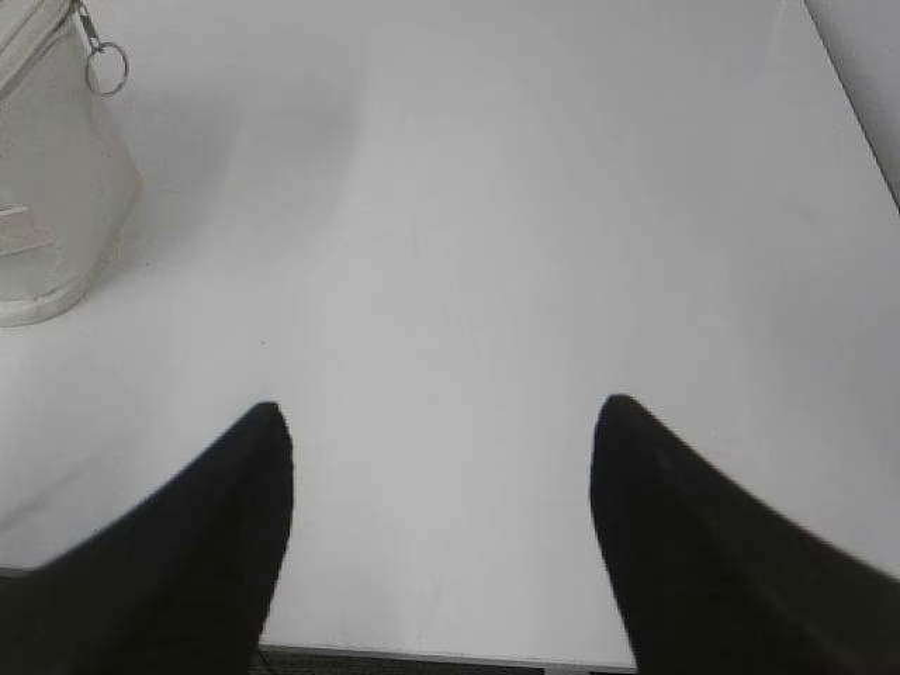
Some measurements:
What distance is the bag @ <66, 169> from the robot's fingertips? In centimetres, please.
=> Approx. 34.3 centimetres.
